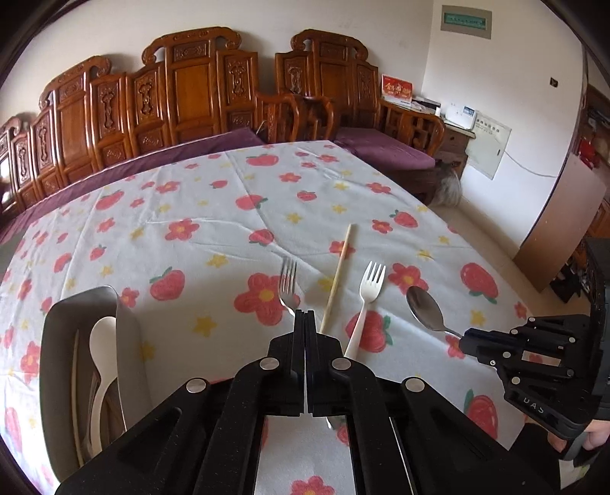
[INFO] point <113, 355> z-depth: 15.8 cm.
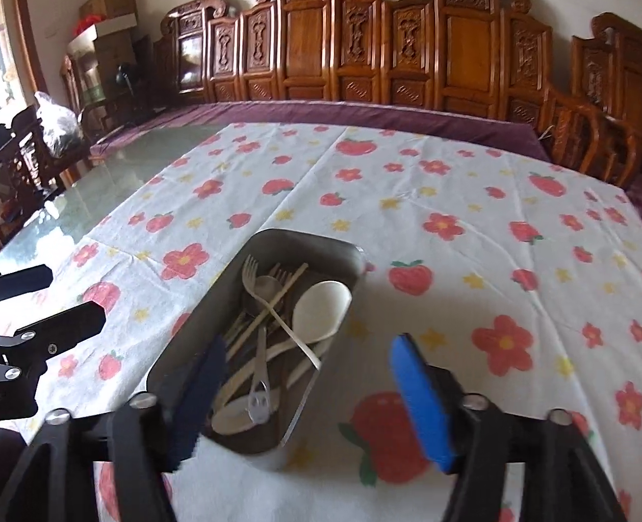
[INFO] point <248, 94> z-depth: 138.2 cm.
